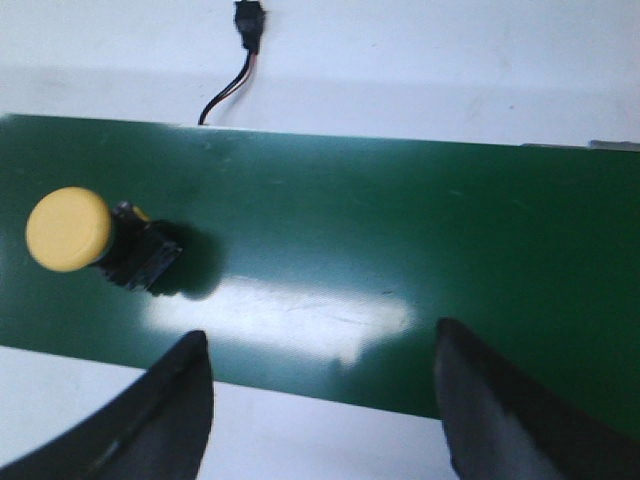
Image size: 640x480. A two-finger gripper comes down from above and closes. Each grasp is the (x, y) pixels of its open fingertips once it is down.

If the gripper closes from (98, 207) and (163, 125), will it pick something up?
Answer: No

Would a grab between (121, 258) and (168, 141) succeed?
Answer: No

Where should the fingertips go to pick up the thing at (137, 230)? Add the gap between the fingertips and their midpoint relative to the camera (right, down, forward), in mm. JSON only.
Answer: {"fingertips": [[84, 300], [131, 179]], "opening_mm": 60, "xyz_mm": [-101, 4, 232]}

